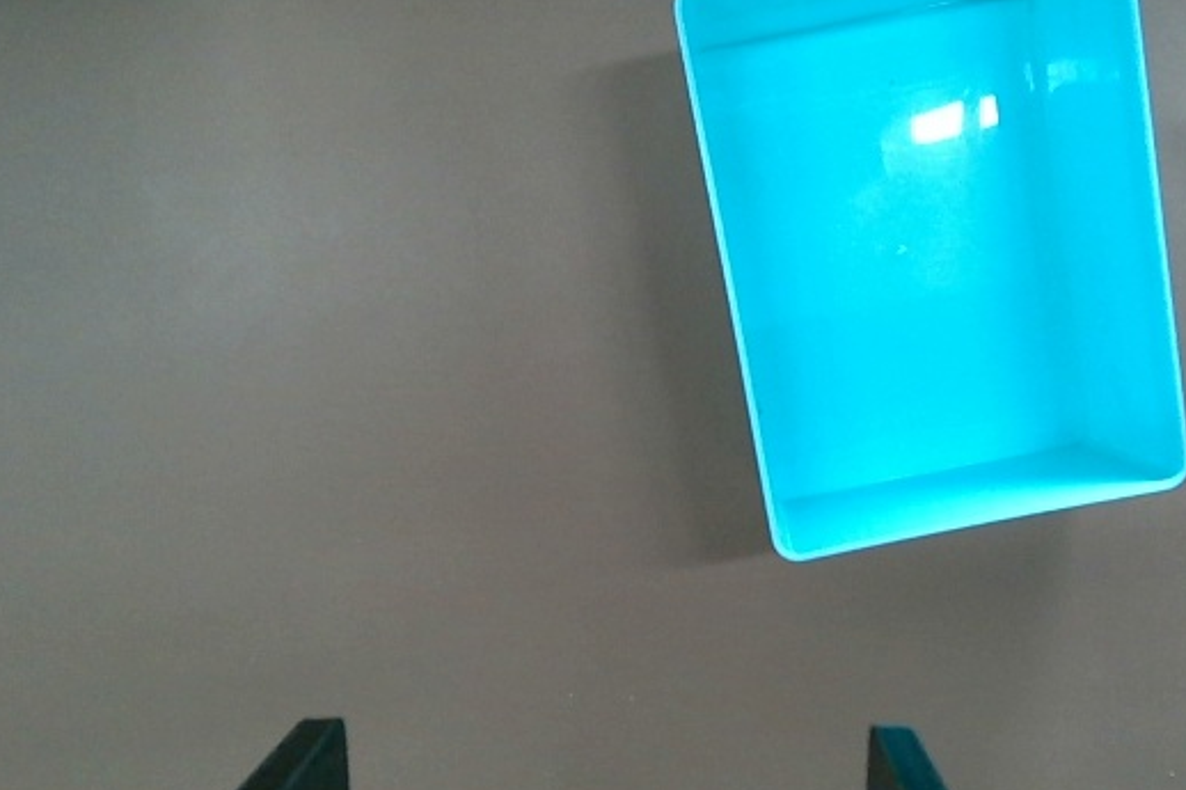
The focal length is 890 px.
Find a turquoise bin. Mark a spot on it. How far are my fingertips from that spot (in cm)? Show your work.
Where the fingertips would meet: at (615, 745), depth ≈ 16.4 cm
Turquoise bin: at (926, 120), depth ≈ 56.6 cm
Forward = object depth − fingertip depth = 56.6 − 16.4 = 40.2 cm
Right of the fingertips ≈ 17.2 cm
Down from the fingertips ≈ -25.4 cm
Distance = √(forward² + right² + down²) = √(40.2² + 17.2² + (-25.4)²) = 50.6 cm
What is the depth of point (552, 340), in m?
0.586
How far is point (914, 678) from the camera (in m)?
0.622
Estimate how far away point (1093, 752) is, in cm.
63.0
